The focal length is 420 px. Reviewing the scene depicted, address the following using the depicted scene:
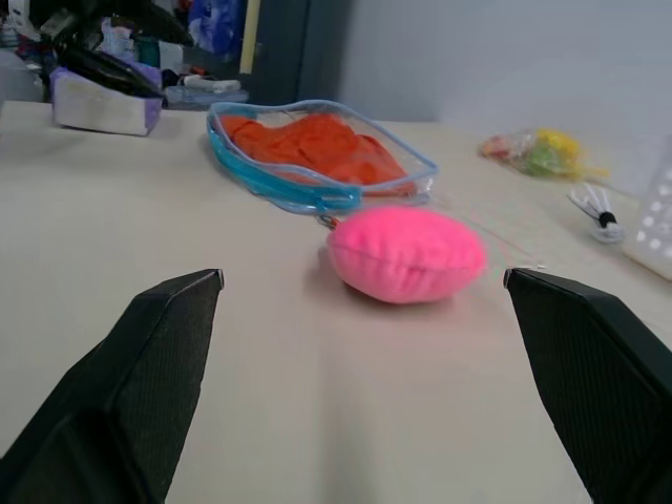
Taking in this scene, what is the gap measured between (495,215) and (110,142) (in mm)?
426

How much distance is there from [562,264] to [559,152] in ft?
1.12

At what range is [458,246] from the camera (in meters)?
0.24

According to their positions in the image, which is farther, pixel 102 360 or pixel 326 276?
pixel 326 276

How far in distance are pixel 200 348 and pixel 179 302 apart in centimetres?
1.5

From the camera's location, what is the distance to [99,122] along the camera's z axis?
17.91 inches

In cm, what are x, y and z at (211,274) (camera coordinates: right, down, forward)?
(-2.7, 0.5, 9.5)

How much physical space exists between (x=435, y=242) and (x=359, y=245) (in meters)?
0.04

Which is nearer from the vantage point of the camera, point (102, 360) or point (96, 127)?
point (102, 360)

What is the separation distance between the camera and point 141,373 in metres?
0.06

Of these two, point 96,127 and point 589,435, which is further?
point 96,127

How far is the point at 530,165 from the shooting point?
2.086 ft

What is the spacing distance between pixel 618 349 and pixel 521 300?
3.1 centimetres

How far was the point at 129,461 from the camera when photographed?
5.7 cm

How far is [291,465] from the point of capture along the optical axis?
0.15 metres

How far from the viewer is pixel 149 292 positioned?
0.248ft

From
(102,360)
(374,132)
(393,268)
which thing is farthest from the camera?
(374,132)

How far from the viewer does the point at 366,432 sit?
17.1 cm

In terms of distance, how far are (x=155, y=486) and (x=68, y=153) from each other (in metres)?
0.43

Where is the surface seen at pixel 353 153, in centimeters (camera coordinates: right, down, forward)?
(2.3, -10.2, 43.5)

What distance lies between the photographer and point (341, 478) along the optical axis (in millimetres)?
150

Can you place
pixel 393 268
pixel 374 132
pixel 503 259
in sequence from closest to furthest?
1. pixel 393 268
2. pixel 503 259
3. pixel 374 132

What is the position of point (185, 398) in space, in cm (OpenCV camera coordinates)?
(-2.7, 2.7, 7.7)
